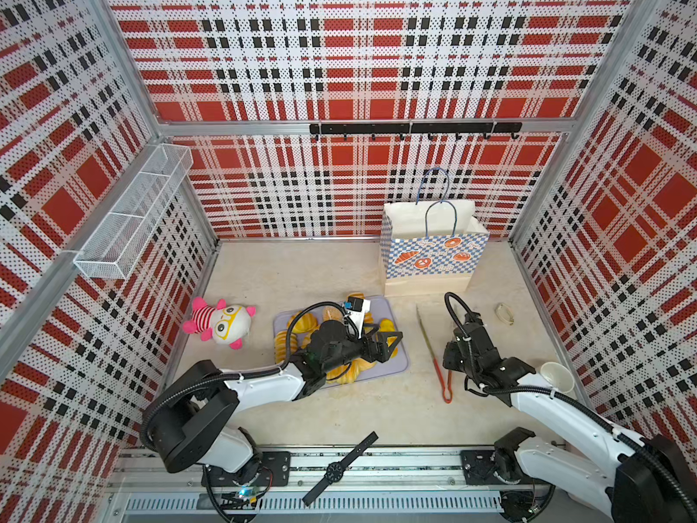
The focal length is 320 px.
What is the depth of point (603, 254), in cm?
84.3
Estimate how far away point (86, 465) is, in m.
0.675
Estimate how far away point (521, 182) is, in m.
1.084
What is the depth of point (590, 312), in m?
0.891
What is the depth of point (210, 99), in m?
0.861
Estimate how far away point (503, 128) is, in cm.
89.9
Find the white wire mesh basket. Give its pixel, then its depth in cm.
(112, 251), 69.2 cm
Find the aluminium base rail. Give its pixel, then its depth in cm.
(379, 481), 74.0 cm
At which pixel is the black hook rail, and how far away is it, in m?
(372, 129), 0.899 m
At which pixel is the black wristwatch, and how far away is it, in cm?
(335, 471), 74.1 cm
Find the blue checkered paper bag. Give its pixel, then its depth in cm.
(431, 243), 88.8 cm
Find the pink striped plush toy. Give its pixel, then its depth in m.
(223, 323), 0.917 m
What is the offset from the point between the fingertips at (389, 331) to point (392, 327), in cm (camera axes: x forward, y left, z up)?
17.3, -2.9, -2.1
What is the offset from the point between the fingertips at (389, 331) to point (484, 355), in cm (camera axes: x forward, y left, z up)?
-15.3, -17.3, -2.1
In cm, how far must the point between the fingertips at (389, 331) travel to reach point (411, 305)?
24.3
